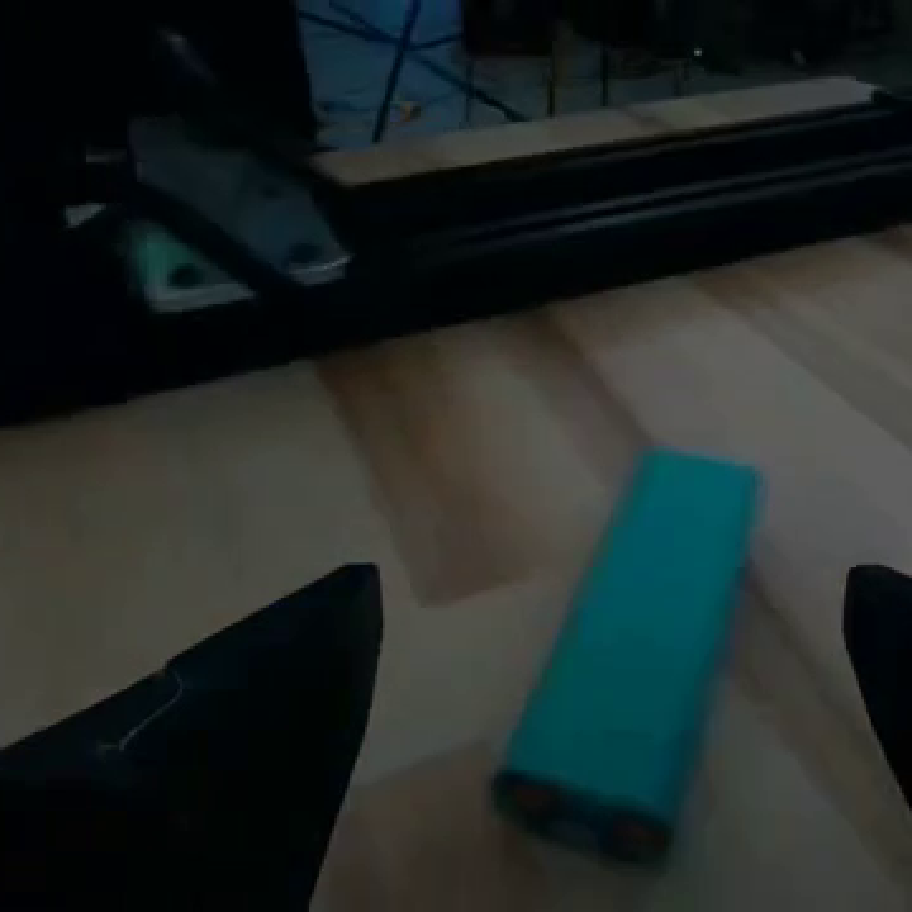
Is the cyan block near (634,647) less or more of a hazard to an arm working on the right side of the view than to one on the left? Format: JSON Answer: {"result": "more"}
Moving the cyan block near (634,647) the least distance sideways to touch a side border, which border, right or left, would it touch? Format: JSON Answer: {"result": "right"}
